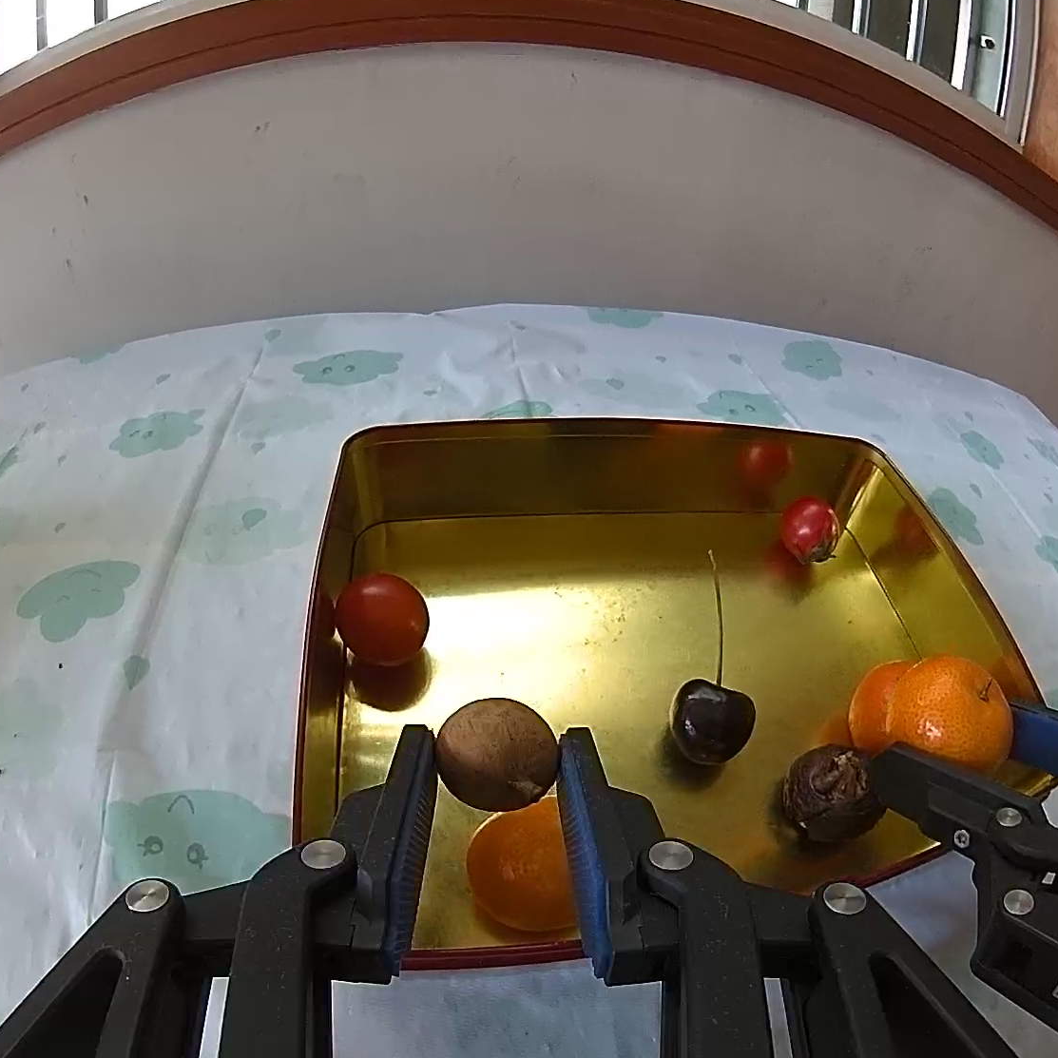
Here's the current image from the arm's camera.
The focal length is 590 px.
Q1. How wide does the small brown fruit at pixel x=498, y=752 measure?
A1. 0.9 inches

Q2. Kindly provide the distance between the small red fruit at pixel x=810, y=525 and the red tomato at pixel x=382, y=614.
A2. 7.1 inches

